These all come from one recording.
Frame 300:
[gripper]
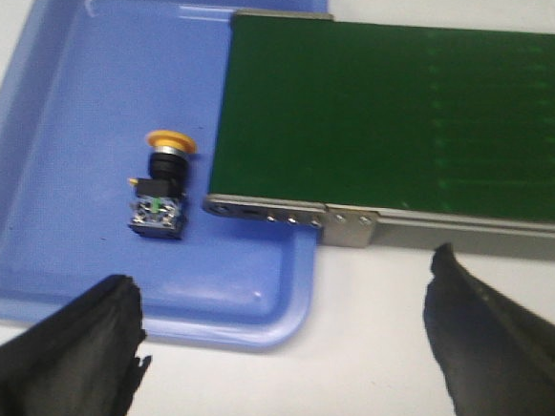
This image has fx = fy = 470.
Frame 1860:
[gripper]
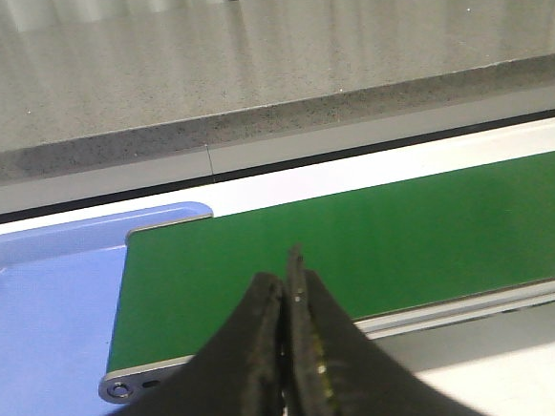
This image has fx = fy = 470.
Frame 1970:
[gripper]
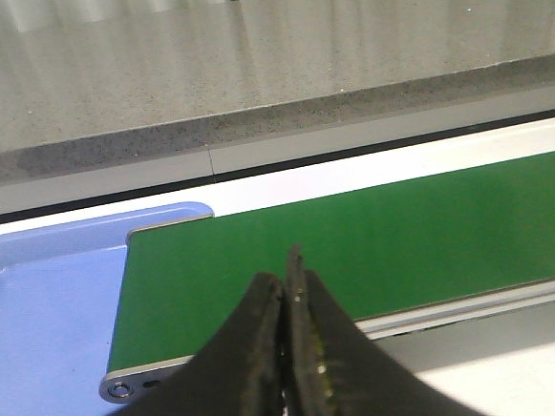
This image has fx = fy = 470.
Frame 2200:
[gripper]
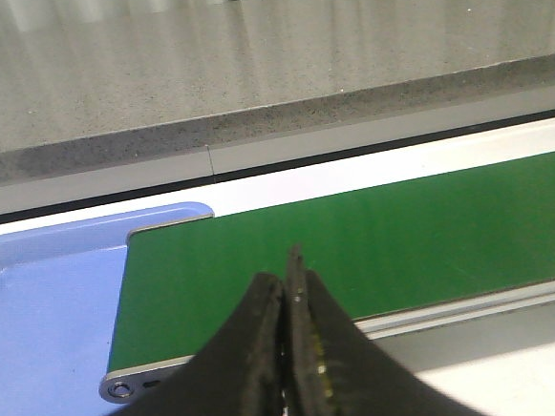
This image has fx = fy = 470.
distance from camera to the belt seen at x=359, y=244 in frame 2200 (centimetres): 37.9
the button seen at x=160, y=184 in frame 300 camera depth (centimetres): 34.5
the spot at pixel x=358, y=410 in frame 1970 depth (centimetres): 6.2
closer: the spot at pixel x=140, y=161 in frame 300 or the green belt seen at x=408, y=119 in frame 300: green belt seen at x=408, y=119 in frame 300
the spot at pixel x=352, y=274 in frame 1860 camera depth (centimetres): 35.3
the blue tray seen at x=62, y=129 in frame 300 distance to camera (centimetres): 39.8
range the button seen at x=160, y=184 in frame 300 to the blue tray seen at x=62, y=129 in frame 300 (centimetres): 11.9
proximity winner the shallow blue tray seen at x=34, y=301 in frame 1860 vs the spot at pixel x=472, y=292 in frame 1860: spot at pixel x=472, y=292 in frame 1860
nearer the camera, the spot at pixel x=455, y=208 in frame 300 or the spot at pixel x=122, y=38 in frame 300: spot at pixel x=455, y=208 in frame 300
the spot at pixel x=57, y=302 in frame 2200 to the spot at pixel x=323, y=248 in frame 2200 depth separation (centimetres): 7.9
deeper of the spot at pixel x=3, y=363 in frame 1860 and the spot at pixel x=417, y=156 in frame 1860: spot at pixel x=417, y=156 in frame 1860
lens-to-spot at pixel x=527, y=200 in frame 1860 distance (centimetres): 39.9
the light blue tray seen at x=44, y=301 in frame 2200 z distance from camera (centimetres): 46.5
